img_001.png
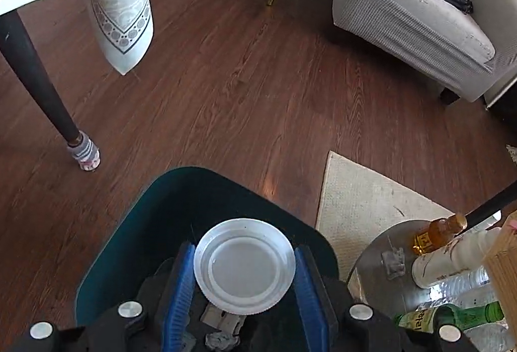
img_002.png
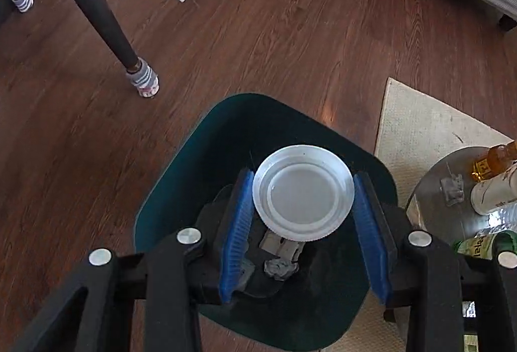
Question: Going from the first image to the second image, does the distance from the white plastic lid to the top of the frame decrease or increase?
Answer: decrease

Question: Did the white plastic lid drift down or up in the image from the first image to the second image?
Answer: up

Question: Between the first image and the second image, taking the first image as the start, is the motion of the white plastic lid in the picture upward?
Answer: yes

